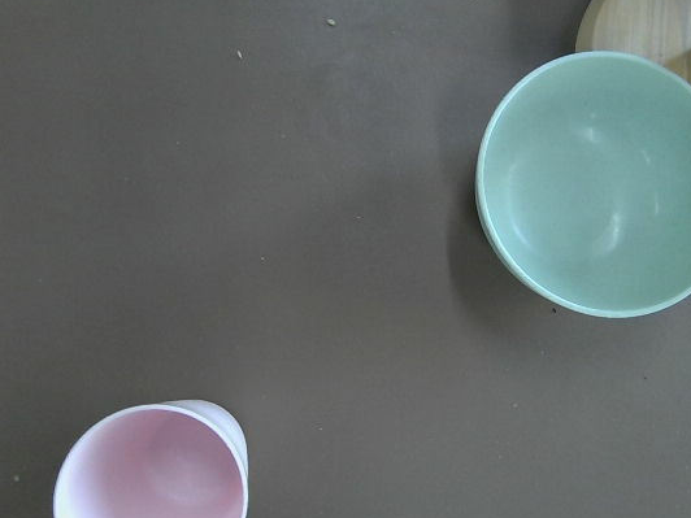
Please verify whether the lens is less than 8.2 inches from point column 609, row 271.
Nope.
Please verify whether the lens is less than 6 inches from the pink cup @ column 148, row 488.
Nope.
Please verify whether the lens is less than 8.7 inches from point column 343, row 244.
Nope.
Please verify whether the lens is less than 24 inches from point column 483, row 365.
Yep.
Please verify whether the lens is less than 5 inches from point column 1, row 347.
Nope.
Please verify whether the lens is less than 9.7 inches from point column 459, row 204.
Nope.
